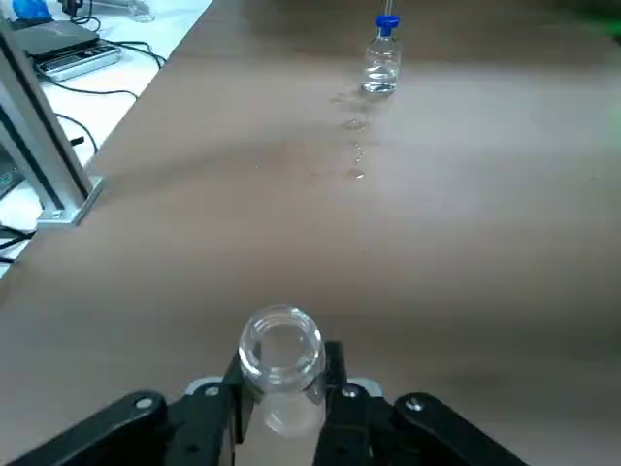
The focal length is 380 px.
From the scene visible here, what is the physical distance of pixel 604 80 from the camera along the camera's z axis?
66.6 centimetres

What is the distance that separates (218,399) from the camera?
104mm

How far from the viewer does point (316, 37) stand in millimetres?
821

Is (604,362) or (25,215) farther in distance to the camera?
(25,215)

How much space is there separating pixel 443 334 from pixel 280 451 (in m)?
0.159

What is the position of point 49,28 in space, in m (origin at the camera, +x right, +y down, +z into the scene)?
(-0.528, -0.423, 0.753)

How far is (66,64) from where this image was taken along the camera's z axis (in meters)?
0.675

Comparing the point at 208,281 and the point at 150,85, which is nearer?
the point at 208,281

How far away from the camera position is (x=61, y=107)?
0.598 metres

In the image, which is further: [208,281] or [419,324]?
[208,281]

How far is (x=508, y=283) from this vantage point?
0.352 meters

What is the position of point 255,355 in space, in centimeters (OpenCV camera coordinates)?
(-2.0, 4.3, 13.6)

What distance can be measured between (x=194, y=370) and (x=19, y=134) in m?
0.267

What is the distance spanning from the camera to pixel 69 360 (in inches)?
11.78

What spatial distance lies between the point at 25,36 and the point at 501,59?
920 millimetres

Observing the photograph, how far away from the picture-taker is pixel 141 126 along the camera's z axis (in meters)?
0.555

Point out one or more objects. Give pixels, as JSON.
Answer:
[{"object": "slim clear glass sample vial", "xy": [280, 365]}]

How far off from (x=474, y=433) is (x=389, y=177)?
1.316 ft
